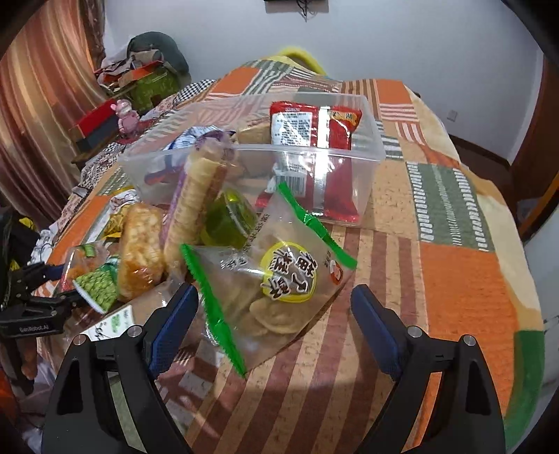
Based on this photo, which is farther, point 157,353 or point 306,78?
point 306,78

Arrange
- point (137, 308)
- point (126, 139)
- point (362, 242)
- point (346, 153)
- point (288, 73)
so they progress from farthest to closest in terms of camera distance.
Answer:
point (126, 139)
point (288, 73)
point (362, 242)
point (346, 153)
point (137, 308)

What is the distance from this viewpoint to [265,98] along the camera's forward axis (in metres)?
0.247

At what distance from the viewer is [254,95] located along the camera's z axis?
9.78 inches

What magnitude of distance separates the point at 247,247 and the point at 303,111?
146 millimetres

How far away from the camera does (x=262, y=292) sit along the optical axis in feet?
0.358

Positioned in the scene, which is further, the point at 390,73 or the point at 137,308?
the point at 390,73

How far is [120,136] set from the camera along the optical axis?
2.756 feet

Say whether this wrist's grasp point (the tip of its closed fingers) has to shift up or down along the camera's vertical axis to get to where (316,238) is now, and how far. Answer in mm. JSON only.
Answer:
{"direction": "up", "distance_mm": 33}

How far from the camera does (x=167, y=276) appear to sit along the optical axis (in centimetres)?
13.7

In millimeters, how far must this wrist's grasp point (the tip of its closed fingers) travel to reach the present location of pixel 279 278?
23

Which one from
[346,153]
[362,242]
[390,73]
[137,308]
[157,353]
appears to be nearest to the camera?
[157,353]

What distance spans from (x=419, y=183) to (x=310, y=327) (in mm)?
197

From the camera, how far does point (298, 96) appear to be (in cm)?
23.3

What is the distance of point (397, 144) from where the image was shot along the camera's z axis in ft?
0.822

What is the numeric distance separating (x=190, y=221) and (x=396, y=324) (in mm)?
125

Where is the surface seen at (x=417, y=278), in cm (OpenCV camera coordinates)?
(10.9, 3.5, 13.3)

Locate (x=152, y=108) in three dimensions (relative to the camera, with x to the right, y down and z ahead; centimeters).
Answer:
(-86.8, -89.3, 118.8)

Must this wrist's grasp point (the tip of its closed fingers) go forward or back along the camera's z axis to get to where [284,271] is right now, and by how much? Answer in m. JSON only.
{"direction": "back", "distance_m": 0.018}

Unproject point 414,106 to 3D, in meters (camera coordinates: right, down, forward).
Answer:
(0.384, -0.341, 0.418)

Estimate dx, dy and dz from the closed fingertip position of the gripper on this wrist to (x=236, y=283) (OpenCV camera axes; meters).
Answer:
(-0.021, -0.010, -0.018)

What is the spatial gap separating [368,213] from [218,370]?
0.175 m

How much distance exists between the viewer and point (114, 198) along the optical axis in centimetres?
22.5

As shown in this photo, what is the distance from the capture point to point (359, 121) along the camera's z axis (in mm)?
181

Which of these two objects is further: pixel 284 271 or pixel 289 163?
pixel 289 163

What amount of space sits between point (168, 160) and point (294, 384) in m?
0.198

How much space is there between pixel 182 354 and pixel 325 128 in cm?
21.3
